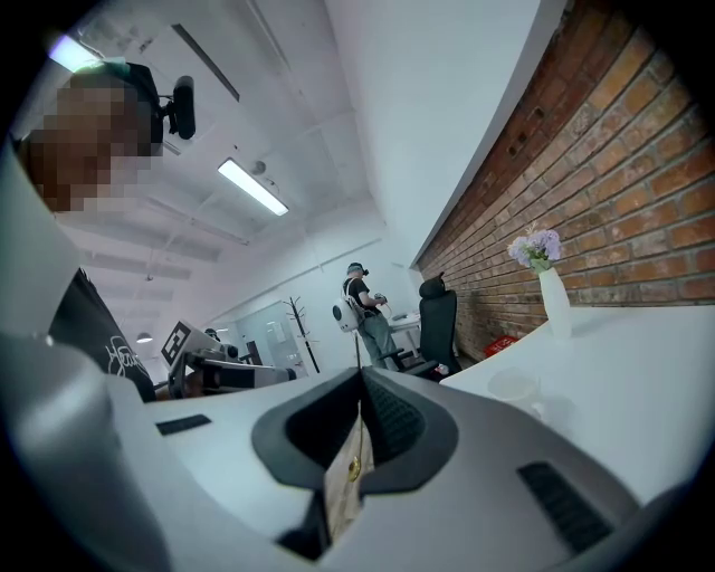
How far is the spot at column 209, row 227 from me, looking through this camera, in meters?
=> 2.335
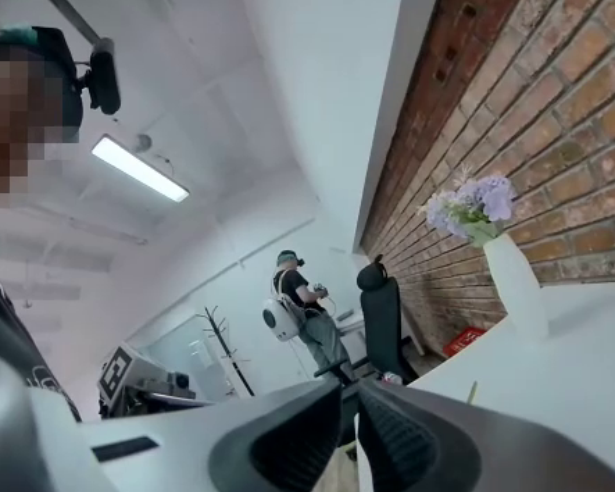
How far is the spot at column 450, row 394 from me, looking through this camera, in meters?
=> 0.265
